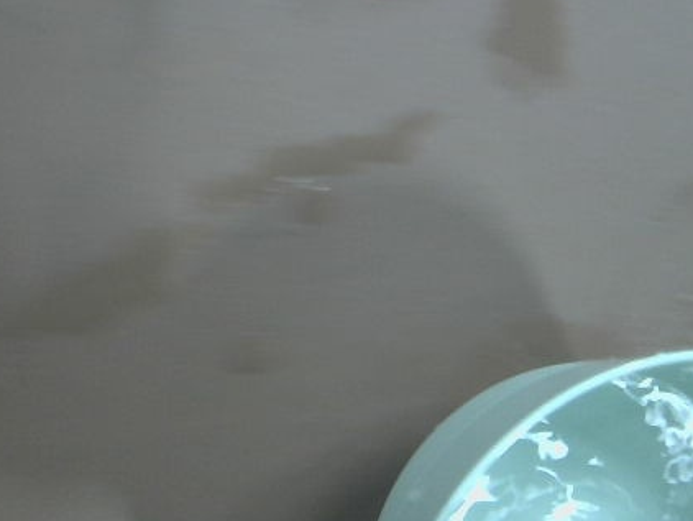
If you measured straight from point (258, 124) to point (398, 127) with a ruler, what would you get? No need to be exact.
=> 3 centimetres
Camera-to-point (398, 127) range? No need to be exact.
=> 18 centimetres
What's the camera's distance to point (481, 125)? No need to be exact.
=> 19 centimetres
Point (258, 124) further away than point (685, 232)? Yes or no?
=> no
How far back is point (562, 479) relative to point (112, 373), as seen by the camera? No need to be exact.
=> 3 centimetres
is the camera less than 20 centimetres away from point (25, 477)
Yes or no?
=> yes
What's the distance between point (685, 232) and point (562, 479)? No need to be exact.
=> 8 centimetres
